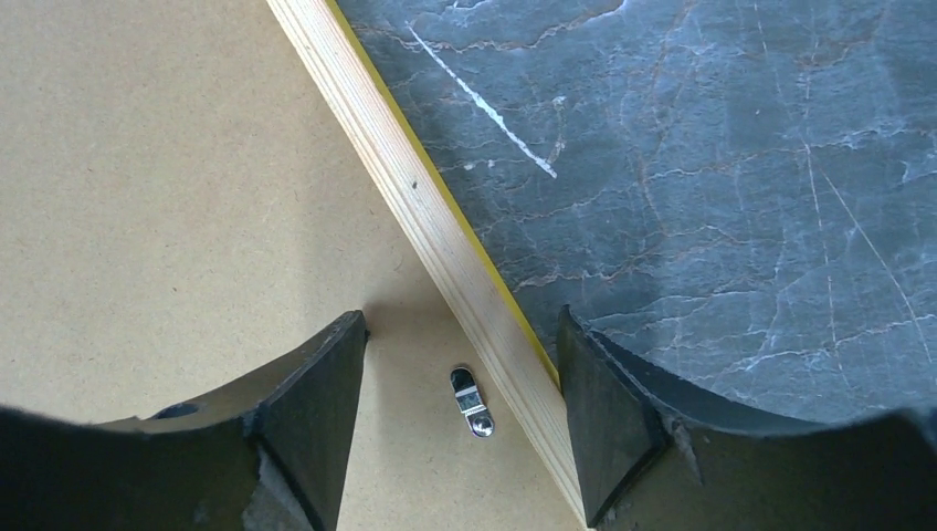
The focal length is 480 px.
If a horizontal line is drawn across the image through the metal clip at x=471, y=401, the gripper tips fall above it.
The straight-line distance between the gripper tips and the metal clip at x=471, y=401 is 2.6 cm.
